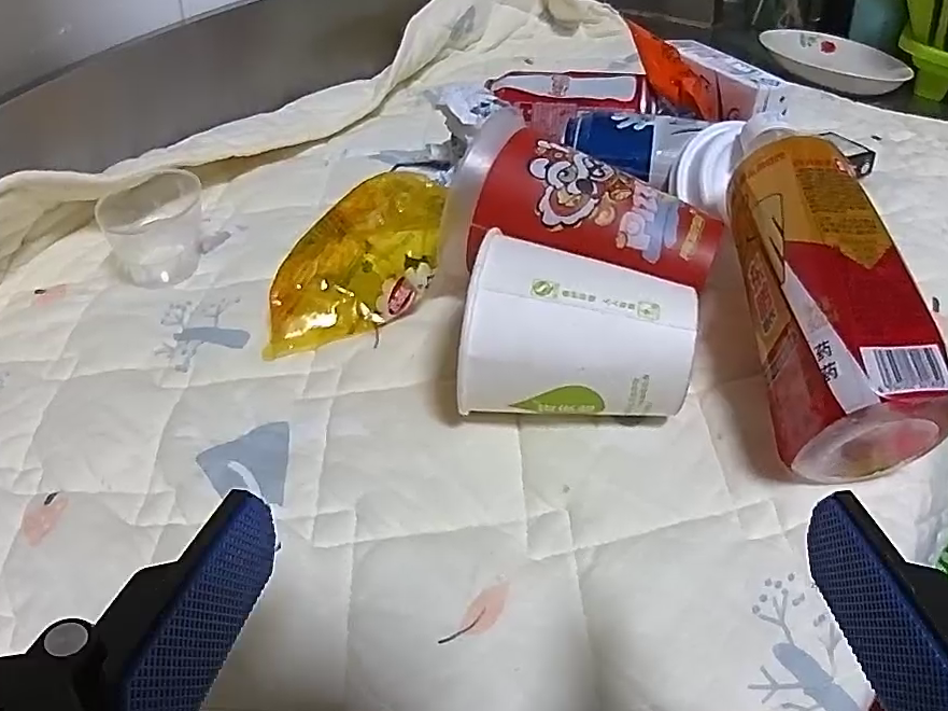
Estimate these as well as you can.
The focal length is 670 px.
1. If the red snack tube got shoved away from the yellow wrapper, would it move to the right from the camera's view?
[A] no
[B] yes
[B] yes
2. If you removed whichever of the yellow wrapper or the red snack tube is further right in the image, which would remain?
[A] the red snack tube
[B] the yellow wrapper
[B] the yellow wrapper
